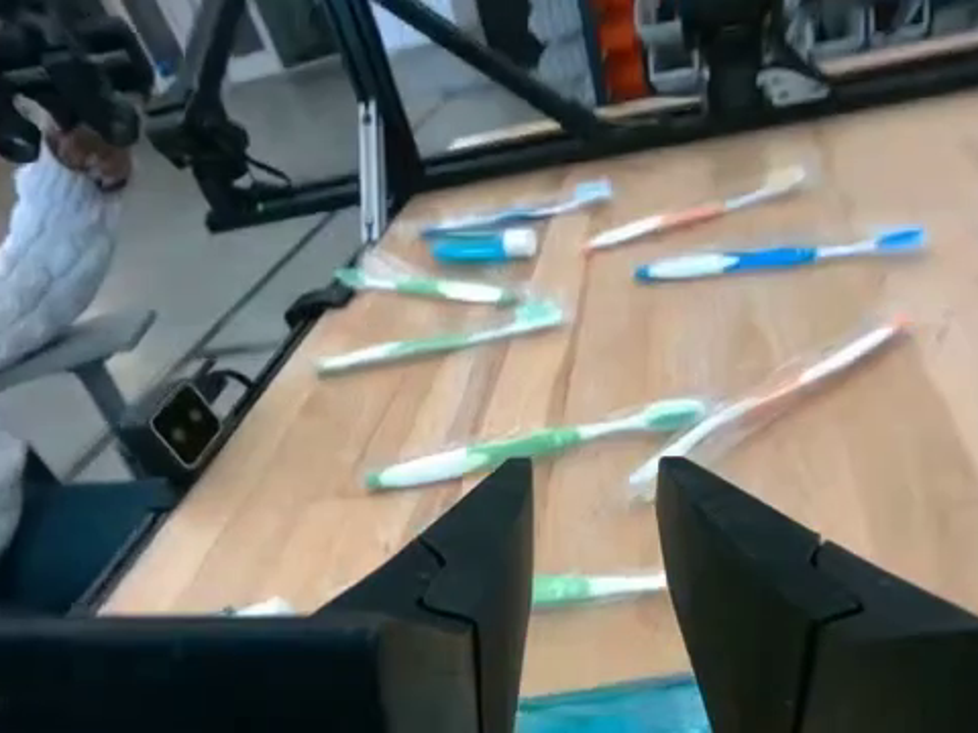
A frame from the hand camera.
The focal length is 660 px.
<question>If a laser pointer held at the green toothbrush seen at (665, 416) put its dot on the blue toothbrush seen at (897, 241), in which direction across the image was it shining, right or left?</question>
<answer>right</answer>
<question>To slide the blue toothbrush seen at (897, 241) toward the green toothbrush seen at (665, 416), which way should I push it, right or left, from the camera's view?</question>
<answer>left</answer>
